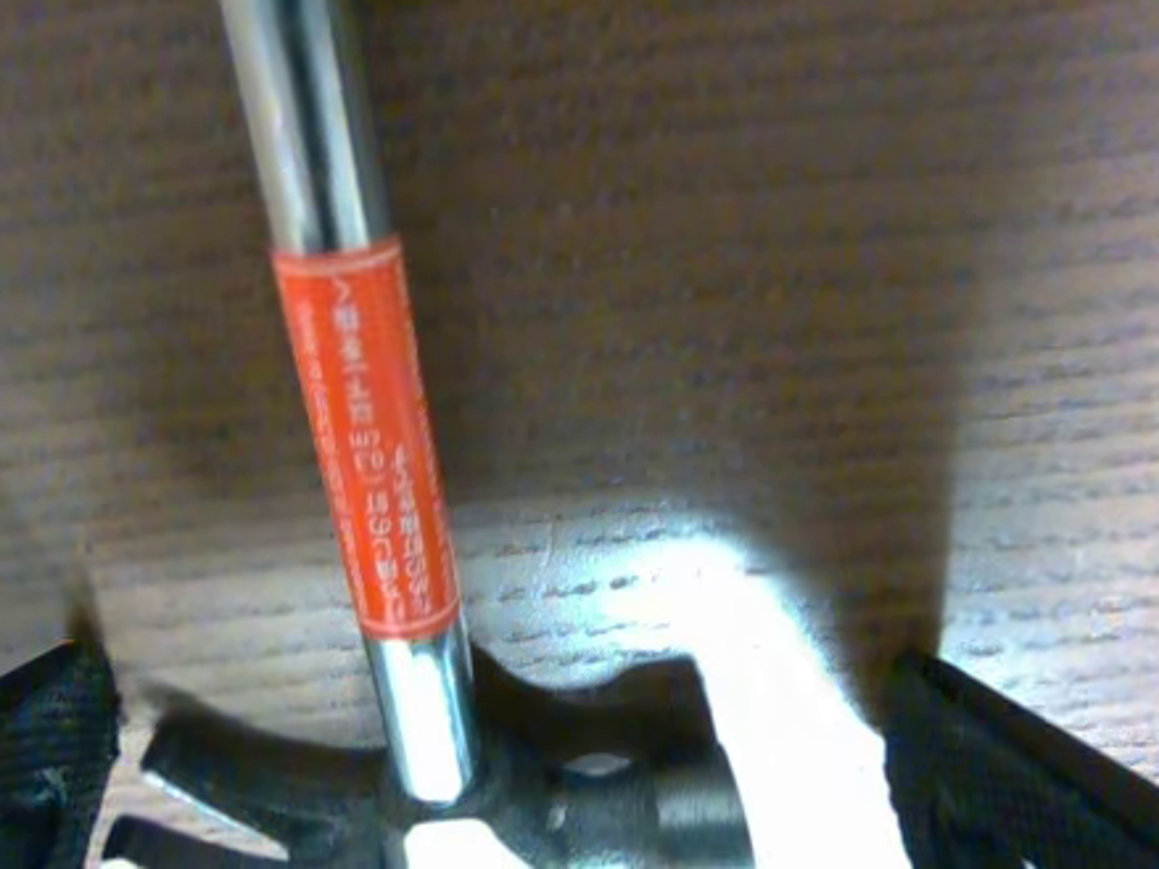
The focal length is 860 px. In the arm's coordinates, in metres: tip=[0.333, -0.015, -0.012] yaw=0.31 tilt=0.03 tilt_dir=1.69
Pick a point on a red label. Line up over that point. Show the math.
Red label: at (341, 289)
Going straight down, the gripper lands at: (494, 700)
Gap right in the picture ~ -0.011 m
Gap up in the picture ~ 0.051 m
Picture right, in the arm's axes = (cos(yaw), sin(yaw)) = (cos(0.31), sin(0.31)) = (0.952, 0.305)
Picture up, in the arm's axes = (-sin(yaw), cos(yaw)) = (-0.305, 0.952)
Move = gap right * picture right + gap up * picture up = -0.011 * (0.952, 0.305) + 0.051 * (-0.305, 0.952) = (-0.026, 0.045) m
New position = tip + move = (0.333, -0.015) + (-0.026, 0.045) = (0.307, 0.030) m
Distance to move = sqrt((-0.026)**2 + 0.045**2) = 0.052 m
Lined up already (within 0.02 m)? 0.052 >= 0.02, so no
